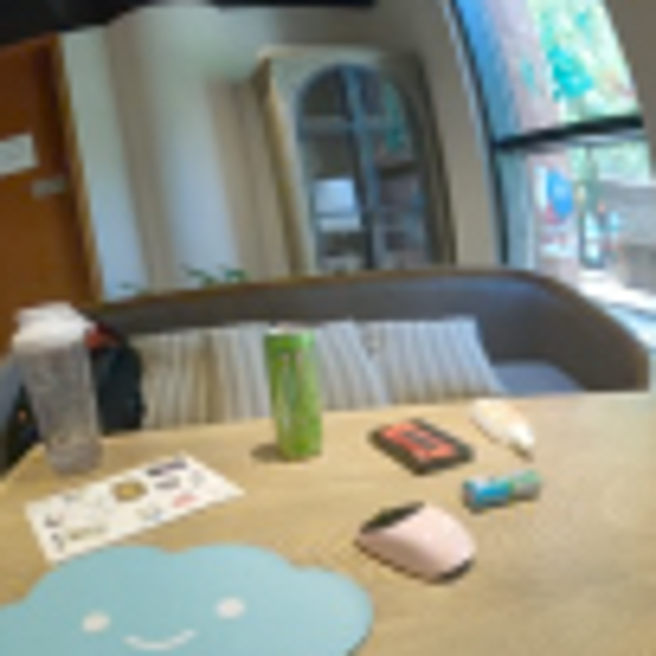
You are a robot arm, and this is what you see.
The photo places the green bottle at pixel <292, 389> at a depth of 2 ft.
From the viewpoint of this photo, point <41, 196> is 10 ft away.
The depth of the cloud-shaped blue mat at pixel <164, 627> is 1 ft.
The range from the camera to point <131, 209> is 10 ft.
